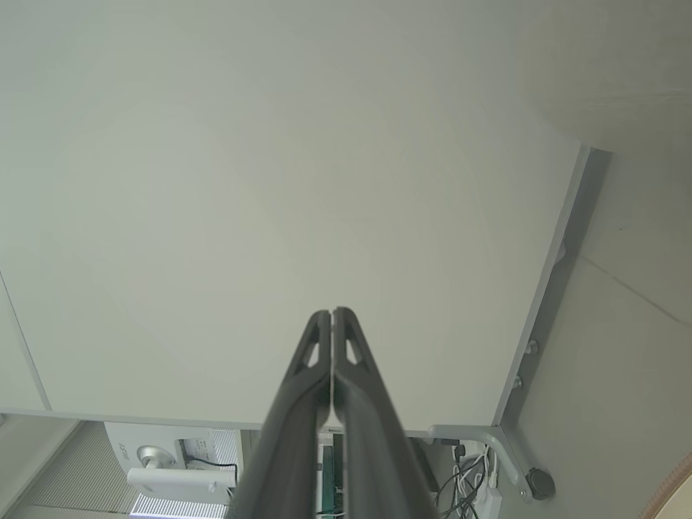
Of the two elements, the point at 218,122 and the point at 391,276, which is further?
the point at 391,276

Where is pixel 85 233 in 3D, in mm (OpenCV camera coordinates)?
(-492, -48, 633)

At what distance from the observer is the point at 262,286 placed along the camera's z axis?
0.69m

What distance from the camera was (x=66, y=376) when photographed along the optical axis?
75.7 centimetres

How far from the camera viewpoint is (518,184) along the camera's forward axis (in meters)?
0.64

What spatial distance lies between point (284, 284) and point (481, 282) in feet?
1.28

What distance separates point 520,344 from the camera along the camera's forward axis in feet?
2.54

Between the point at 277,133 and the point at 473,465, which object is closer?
the point at 277,133

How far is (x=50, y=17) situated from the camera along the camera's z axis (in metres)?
0.50

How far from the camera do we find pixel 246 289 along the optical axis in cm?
69.5

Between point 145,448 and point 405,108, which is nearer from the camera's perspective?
point 405,108

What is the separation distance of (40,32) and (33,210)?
0.995 ft

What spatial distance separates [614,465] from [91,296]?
3.253ft

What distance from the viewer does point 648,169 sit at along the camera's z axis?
0.54 m

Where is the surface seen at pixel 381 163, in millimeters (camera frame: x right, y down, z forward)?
(61, -167, 617)

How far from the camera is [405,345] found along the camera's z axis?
2.498ft

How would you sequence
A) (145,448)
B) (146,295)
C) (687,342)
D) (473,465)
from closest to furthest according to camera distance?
(687,342) → (146,295) → (473,465) → (145,448)

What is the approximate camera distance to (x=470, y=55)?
560 mm

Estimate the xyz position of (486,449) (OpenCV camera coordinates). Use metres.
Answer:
(0.386, 0.524, 0.983)

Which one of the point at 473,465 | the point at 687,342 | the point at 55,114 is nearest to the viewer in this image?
the point at 687,342

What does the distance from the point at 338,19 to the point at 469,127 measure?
0.27 meters

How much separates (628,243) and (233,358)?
75.6 cm

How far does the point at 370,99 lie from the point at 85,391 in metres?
0.88
